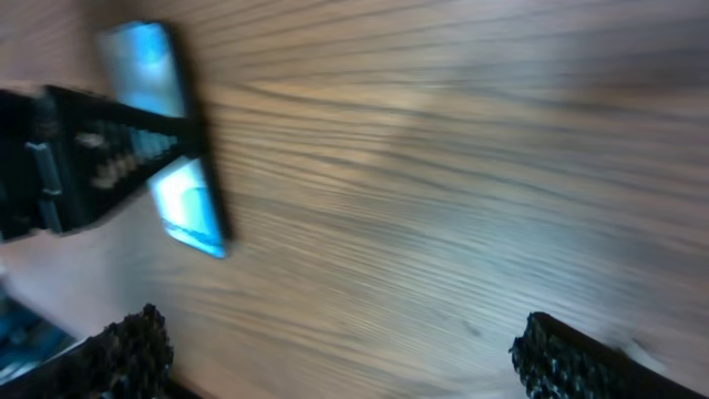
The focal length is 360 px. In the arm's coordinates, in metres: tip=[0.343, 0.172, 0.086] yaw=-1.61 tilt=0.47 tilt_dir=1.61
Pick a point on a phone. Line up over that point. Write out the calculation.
Phone: pixel (191, 206)
Where the gripper would land: (441, 192)
Error right in the picture: about -0.168 m
Error up in the picture: about -0.046 m
Picture right, in the arm's axes = (cos(yaw), sin(yaw)) = (cos(-1.61), sin(-1.61)) = (-0.039, -0.999)
Picture up, in the arm's axes = (-sin(yaw), cos(yaw)) = (0.999, -0.039)
Move = error right * picture right + error up * picture up = -0.168 * (-0.039, -0.999) + (-0.046) * (0.999, -0.039) = (-0.039, 0.170) m
New position = tip + move = (0.343, 0.172) + (-0.039, 0.170) = (0.304, 0.342) m
Length of the move = sqrt((-0.039)^2 + 0.170^2) = 0.174 m
Lined up before the move (within 0.02 m)? 0.174 >= 0.02, so no
